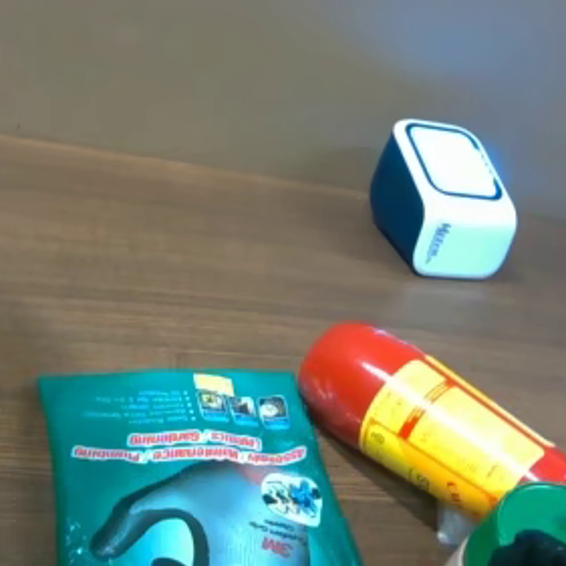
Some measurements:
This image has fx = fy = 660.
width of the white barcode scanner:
0.120 metres
